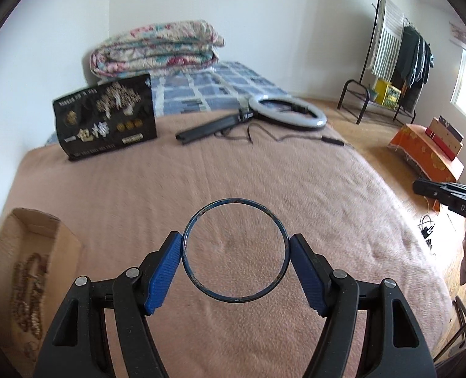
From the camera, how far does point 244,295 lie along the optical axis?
19.4 centimetres

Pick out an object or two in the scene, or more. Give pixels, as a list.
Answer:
- cardboard box (28, 254)
- thin dark-blue bangle (234, 251)

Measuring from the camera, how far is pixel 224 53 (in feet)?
4.034

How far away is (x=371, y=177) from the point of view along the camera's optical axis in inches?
14.48

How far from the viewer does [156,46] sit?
71.6 cm

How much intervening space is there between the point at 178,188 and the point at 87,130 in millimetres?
251

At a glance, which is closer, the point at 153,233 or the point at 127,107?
the point at 153,233

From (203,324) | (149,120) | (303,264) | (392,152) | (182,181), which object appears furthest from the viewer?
(392,152)

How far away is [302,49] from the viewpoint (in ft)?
4.307

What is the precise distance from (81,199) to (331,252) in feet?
1.376

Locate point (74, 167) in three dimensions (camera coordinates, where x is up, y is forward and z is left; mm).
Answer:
(47, 309, 351)

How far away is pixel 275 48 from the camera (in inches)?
50.25

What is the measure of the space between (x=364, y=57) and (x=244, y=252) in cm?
248.0

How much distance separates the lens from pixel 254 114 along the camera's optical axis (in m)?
0.483

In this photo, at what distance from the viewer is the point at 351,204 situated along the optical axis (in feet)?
0.997

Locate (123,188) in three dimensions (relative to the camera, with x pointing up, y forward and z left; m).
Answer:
(0.001, 0.287, 0.187)

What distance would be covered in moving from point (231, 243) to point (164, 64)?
0.995 meters
